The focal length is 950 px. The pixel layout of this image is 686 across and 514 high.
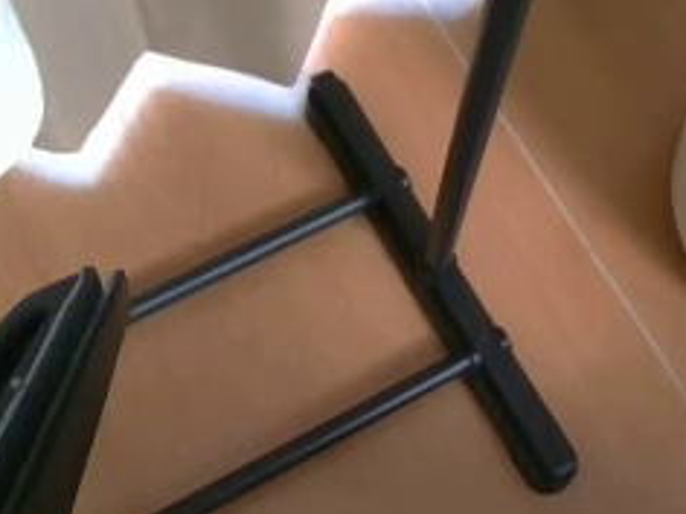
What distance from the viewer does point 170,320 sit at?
30.62 inches

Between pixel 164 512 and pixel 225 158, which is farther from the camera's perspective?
pixel 225 158

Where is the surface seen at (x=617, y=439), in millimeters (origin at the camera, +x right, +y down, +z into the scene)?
(221, 146, 735)

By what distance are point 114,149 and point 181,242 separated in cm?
10.8

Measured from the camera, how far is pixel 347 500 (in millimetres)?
716

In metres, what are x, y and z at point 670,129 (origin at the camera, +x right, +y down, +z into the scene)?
(0.299, -0.115, 0.857)

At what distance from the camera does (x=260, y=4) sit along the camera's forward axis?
0.78m

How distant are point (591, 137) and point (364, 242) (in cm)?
23.0

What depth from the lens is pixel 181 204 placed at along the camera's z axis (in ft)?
2.70

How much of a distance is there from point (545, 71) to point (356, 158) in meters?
0.21

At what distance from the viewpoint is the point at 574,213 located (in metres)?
0.82

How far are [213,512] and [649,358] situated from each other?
0.37m

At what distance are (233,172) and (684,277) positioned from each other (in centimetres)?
39.5

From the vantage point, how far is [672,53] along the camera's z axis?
894mm

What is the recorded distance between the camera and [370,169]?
0.80 metres

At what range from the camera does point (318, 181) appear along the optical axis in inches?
32.81

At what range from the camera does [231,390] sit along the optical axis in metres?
0.75

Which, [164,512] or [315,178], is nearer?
[164,512]

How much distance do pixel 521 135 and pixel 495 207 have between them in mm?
78

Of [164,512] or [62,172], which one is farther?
[62,172]

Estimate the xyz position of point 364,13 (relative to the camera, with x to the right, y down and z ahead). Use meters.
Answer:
(0.024, -0.225, 0.907)
